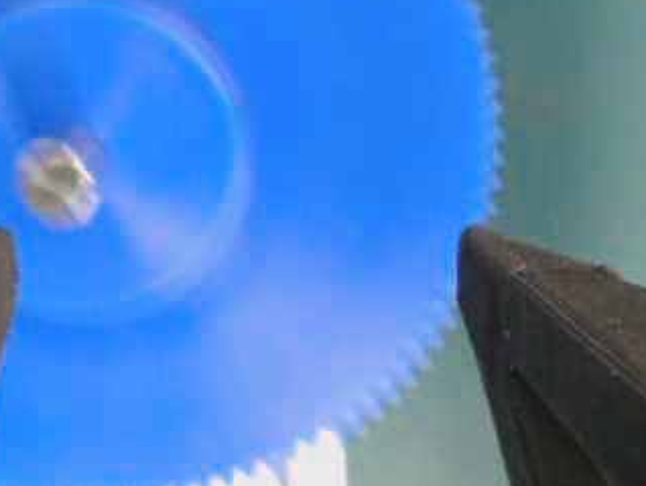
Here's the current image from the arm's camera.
Question: Depth of the gear at pixel (261,104) from the viewer in inches?
Answer: 9.5

Question: Depth to the spot at (354,371), please. Measure in inches.
Answer: 10.2

Question: Camera-to-spot at (210,476) range in inches?
Answer: 10.5

Question: How far is the spot at (68,375) from me, looking through this camera in inches?
Answer: 10.2

Question: 4 inches — is the spot at (57,308) closer than that to the camera? Yes or no?
Answer: no

